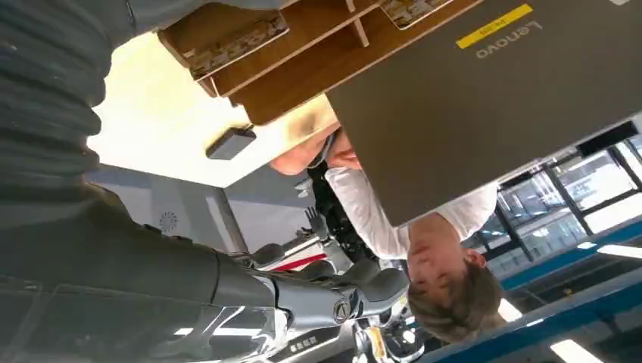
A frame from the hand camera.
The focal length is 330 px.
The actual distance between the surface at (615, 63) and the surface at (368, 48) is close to 0.216 m.
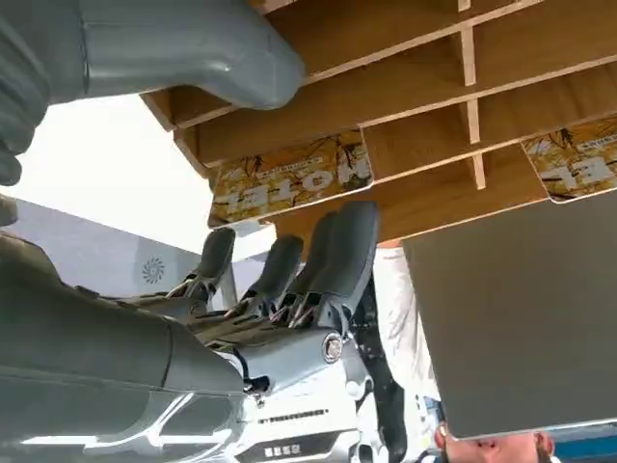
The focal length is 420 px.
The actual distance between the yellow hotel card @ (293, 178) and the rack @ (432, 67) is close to 0.062 m.
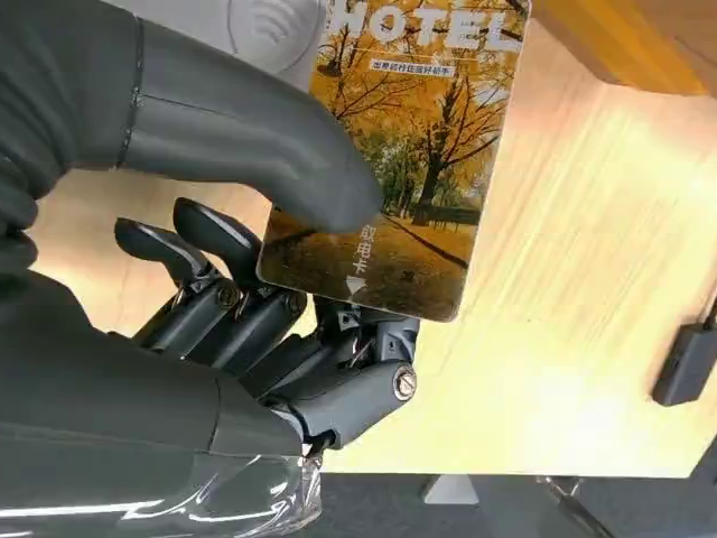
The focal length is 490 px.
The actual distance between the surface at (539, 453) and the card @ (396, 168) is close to 0.318 m.
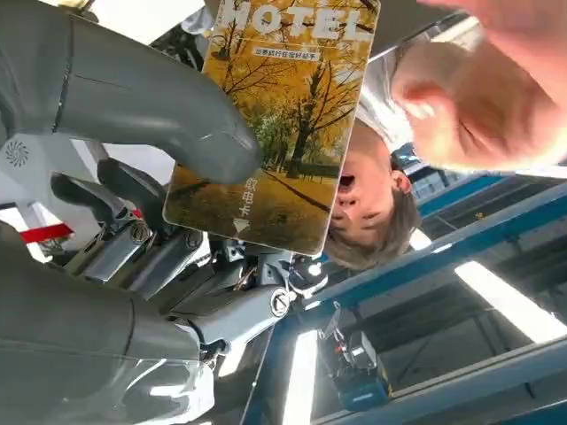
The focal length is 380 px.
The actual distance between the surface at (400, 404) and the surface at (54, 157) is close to 2.228 m.
